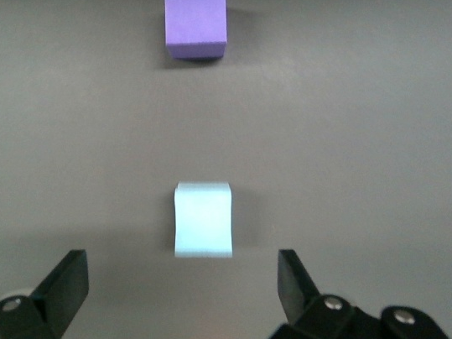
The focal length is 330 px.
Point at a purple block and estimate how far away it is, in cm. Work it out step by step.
Position in the image: (196, 15)
Edge pixels: (165, 21), (225, 20)
Span in the image = √((225 − 165)² + (21 − 20)²) = 60 px
Actual span ≈ 6.1 cm
Depth = focal length × actual span / span in the image = 330 × 6.1 / 60 = 33.5 cm
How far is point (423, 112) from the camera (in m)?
0.378
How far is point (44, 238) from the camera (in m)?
0.393
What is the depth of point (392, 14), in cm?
37.7
